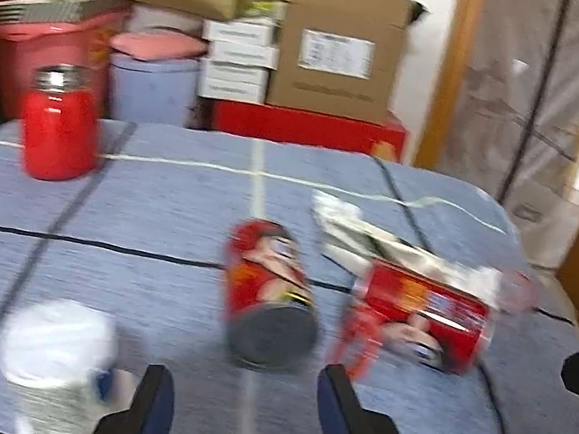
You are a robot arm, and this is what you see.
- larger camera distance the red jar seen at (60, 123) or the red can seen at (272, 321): red jar
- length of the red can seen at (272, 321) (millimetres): 92
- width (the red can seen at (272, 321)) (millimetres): 45
